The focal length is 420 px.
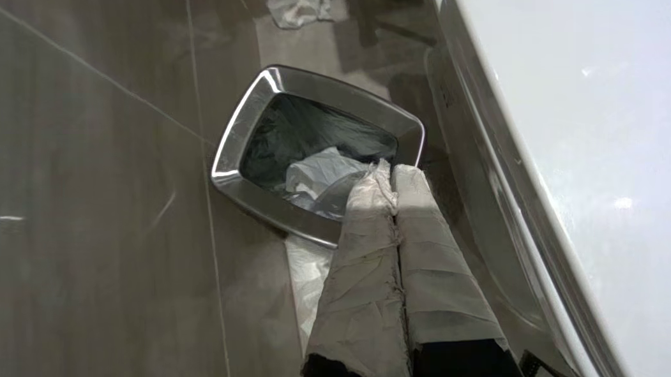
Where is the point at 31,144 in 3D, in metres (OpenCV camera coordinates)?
(-0.203, -0.029, 0.284)

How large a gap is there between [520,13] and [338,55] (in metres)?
0.621

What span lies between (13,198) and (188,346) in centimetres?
20.9

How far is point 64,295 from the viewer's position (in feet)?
0.910

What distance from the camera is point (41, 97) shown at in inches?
11.94

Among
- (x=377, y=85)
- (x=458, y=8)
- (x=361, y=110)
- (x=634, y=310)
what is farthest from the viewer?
(x=377, y=85)

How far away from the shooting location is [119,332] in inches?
12.49

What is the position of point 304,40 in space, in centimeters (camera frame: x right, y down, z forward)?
(-6.7, -32.3, 92.2)

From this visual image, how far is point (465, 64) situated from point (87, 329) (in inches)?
13.28

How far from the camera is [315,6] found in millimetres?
898

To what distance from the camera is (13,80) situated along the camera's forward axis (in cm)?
28.5

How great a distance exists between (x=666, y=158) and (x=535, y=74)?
10.0 centimetres

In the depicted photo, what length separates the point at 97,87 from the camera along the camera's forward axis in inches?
14.43

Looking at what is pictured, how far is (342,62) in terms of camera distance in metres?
0.884

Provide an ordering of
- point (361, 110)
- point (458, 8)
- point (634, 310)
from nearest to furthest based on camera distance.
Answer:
point (634, 310)
point (458, 8)
point (361, 110)

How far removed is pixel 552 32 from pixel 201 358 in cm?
42.3

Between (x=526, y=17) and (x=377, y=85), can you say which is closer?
(x=526, y=17)

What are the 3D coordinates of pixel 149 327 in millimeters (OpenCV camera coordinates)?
(-158, 118, 352)

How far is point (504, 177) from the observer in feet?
1.000

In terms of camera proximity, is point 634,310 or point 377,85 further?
point 377,85

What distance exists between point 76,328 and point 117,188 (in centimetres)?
12.2

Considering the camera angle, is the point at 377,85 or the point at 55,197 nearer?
the point at 55,197

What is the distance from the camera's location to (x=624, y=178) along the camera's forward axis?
26.5 centimetres
